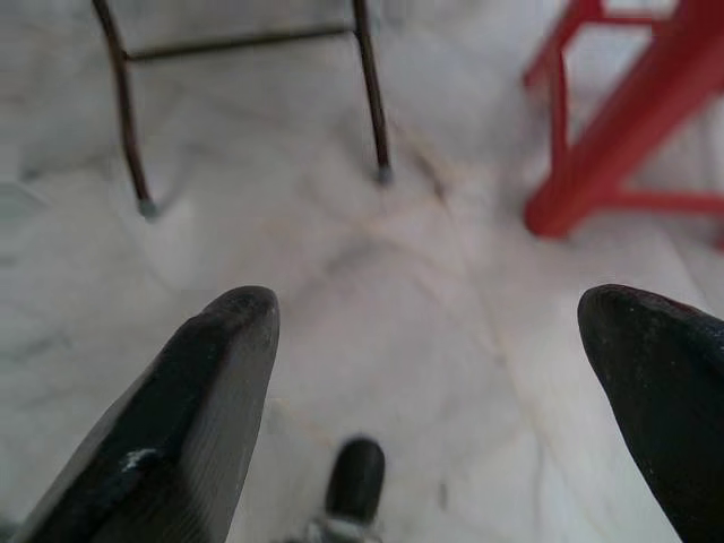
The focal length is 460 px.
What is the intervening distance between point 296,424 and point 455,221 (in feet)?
1.344

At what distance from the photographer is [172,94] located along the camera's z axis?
866 mm

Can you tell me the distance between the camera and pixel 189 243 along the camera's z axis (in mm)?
800

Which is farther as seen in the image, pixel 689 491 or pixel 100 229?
pixel 100 229

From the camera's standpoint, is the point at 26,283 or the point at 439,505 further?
the point at 26,283

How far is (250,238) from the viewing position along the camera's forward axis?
2.597 feet

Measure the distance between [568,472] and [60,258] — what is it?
900 millimetres

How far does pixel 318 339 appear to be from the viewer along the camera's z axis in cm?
71.1

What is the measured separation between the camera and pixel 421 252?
748mm

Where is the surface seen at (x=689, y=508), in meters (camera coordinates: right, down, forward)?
(0.050, 0.037, 0.069)

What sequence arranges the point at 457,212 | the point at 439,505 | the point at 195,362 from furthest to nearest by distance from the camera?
the point at 457,212 > the point at 439,505 > the point at 195,362

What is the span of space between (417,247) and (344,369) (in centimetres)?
23.0

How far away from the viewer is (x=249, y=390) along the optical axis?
0.081 meters

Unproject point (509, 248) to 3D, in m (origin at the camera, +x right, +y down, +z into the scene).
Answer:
(0.249, -0.030, 0.747)

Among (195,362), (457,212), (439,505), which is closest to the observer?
(195,362)

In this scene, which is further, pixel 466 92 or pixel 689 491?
pixel 466 92

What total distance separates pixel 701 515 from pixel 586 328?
4.2cm

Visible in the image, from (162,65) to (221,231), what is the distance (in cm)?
36.5

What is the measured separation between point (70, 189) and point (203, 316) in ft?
3.045

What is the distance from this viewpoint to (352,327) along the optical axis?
2.339 ft

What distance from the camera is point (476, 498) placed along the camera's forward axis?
0.627 meters

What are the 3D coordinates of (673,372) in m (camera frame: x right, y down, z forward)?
(0.050, 0.017, 0.071)

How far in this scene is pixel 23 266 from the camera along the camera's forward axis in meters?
0.824
